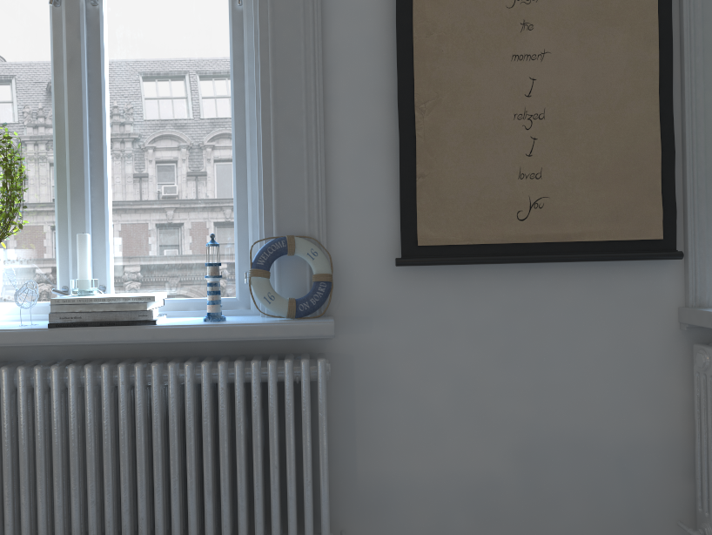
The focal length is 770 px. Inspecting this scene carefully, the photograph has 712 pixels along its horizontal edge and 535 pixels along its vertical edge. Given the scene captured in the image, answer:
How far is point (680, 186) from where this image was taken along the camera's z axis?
2197 millimetres

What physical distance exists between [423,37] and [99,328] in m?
1.16

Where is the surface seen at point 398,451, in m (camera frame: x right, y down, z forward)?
(0.12, 0.51, 2.17)

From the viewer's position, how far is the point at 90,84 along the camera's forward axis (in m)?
2.20

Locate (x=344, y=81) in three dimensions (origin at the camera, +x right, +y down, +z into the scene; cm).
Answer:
(-3, -52, 214)

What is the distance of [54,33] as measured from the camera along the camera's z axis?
2196mm

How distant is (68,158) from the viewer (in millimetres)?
2180

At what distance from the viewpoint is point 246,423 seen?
6.81 feet

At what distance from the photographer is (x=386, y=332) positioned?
2.16 meters

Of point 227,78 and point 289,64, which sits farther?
point 227,78

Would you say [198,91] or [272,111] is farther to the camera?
[198,91]

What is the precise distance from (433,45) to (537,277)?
70cm

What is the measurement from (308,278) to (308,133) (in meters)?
0.40

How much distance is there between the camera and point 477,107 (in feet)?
6.96

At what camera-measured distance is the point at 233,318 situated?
212cm

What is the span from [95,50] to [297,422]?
1216 millimetres

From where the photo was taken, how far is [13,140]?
2218 millimetres

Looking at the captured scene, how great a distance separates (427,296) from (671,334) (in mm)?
691

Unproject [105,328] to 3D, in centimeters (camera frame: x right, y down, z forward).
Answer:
(-64, 15, 194)

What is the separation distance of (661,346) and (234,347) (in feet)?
3.91
